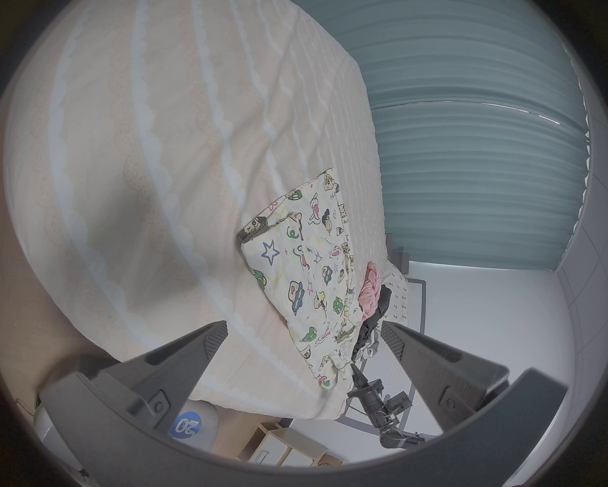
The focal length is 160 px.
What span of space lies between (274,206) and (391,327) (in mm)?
196

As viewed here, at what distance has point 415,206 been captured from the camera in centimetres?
137.6

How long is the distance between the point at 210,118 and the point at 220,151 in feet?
0.12

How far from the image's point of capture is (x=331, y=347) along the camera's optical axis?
15.82 inches

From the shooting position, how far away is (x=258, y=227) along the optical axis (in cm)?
19.9

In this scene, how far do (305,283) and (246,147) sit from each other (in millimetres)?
202

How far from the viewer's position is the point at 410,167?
46.47 inches

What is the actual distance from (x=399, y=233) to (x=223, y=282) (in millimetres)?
1967

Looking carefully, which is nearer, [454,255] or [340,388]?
[340,388]

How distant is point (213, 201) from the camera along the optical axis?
5.84 inches

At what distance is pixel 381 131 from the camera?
3.623 ft

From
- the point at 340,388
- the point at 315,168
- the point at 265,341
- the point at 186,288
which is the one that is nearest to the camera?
the point at 186,288

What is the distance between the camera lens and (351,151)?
1.679ft

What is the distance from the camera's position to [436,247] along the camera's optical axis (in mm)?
1534

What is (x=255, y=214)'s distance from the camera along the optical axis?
0.650 ft

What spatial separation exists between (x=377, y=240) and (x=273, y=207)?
3.148ft

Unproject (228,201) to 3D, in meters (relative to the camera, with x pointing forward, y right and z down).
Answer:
(0.163, -0.080, -0.045)

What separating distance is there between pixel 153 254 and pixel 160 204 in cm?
4.1

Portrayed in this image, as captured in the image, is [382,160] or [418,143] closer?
[418,143]

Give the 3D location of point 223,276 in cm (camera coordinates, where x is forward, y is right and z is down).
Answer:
(16.3, -8.5, 3.5)

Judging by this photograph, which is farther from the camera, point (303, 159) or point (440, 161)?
point (440, 161)

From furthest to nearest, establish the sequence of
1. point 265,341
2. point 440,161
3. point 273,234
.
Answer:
point 440,161
point 265,341
point 273,234

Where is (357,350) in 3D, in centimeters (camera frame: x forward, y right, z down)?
(74.0, 28.4, 55.5)
